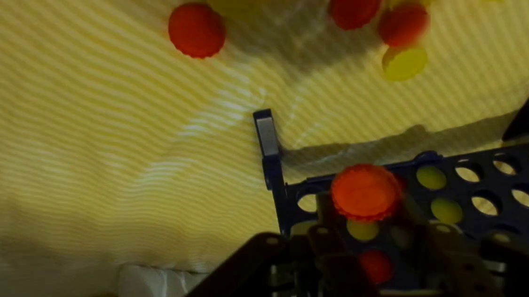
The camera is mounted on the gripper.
<question>Leave the rightmost of the two items and take the other. Which one gets taken, the orange-red disc at (364, 189) or the red disc at (197, 31)?
[A] the orange-red disc
[B] the red disc</question>
<answer>[B] the red disc</answer>
<question>A helper must lay a rope straight from the camera to one object. Which requires the shortest rope, the orange-red disc at (364, 189) or the yellow disc at (404, 61)?
[A] the yellow disc
[B] the orange-red disc</question>
<answer>[B] the orange-red disc</answer>
<question>Suppose the image is a map with north at the top. Is the orange-red disc at (364, 189) north of the yellow disc at (404, 61)?
[A] yes
[B] no</question>
<answer>[B] no</answer>
<question>Which side of the red disc at (197, 31) needs a block so the yellow disc at (404, 61) can't slide sideways into it, right or left, from the camera's view?
[A] right
[B] left</question>
<answer>[A] right</answer>
<question>Suppose the wrist-camera picture is spun 180 degrees. Of the yellow disc at (404, 61) or the orange-red disc at (364, 189), which ends up closer to the image's bottom?
[A] the yellow disc
[B] the orange-red disc</question>
<answer>[A] the yellow disc</answer>
